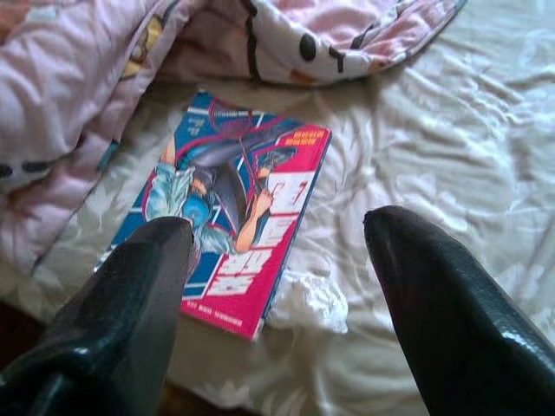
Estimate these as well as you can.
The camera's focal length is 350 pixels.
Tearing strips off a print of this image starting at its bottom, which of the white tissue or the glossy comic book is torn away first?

the white tissue

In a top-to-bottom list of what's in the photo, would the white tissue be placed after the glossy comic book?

yes

